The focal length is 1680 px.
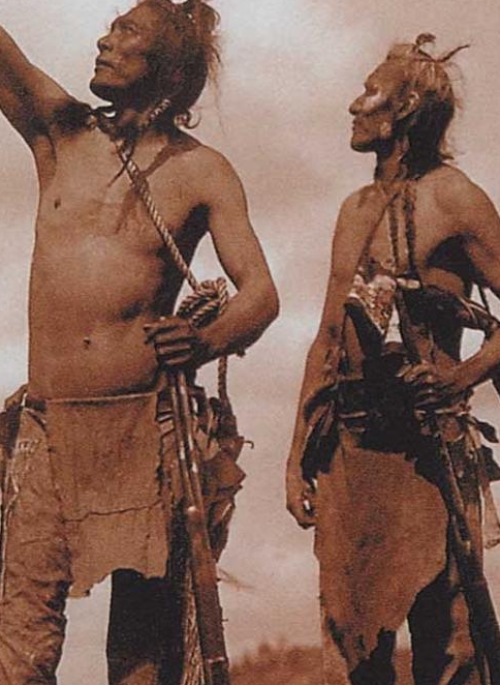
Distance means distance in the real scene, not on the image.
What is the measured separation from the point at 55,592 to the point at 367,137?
1.71 meters

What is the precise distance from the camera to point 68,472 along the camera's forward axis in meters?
5.15

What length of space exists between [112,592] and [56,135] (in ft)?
4.83

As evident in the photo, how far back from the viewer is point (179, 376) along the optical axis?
5105 millimetres

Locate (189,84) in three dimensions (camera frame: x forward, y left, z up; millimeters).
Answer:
(5524, 197, 844)

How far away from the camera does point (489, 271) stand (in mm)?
5201

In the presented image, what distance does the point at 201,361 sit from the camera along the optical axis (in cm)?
513

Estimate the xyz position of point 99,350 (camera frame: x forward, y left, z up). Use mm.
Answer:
(5175, 460, -24)

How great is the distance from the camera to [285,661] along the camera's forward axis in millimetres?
14987

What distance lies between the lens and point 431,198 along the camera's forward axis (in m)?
5.22

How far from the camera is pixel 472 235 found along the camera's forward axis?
521 cm

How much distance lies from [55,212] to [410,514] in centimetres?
146

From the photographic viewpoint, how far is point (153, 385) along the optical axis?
5190mm

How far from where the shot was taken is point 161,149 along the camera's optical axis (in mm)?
5373

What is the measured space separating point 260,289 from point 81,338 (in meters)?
0.57

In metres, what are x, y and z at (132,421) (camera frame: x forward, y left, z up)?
(5.14, 0.36, -0.24)

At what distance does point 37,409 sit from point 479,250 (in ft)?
4.79

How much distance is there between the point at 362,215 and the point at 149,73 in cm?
83
